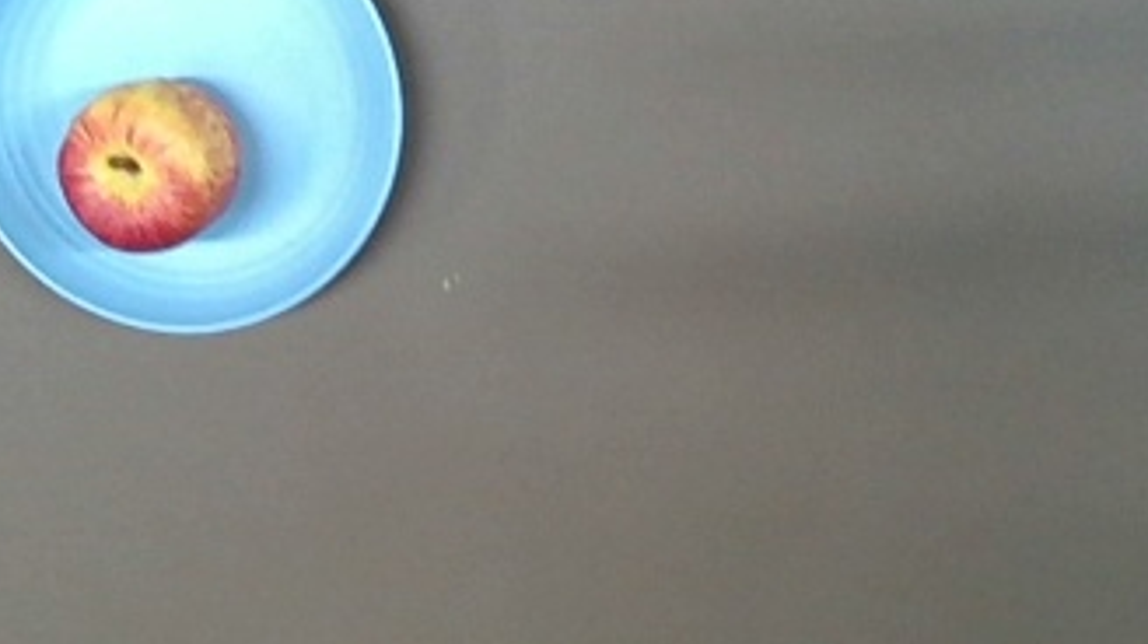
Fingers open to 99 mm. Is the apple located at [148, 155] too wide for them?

no

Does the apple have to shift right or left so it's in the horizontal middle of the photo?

right

